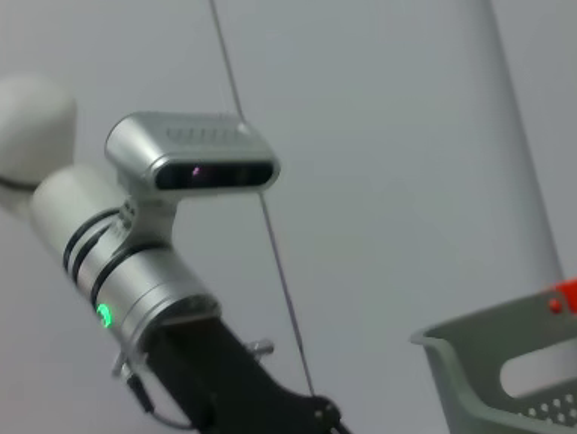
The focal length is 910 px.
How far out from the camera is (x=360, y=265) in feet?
3.008

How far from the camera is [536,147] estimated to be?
939 millimetres

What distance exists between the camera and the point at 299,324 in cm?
89.7

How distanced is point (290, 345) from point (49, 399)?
23.0 cm

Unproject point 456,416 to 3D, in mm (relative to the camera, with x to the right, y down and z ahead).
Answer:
(98, 116, 541)

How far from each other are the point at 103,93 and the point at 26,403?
0.289 meters

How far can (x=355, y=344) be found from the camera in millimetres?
912

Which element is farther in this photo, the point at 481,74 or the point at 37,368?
the point at 481,74

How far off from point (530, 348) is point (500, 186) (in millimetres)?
356

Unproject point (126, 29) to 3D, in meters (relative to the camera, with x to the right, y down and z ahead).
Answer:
(-0.154, -0.177, 0.859)

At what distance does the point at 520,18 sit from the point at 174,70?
0.348 meters

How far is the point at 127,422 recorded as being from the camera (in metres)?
0.844

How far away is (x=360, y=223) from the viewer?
91.9 cm

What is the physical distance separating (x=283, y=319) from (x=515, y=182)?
29.0 centimetres

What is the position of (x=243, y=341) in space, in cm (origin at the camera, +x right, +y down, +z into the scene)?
(-4.3, 11.9, 88.0)

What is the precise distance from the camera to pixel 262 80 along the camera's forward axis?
0.895 meters

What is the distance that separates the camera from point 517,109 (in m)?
0.966

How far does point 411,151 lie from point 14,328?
0.423m

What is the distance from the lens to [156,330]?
1.697ft
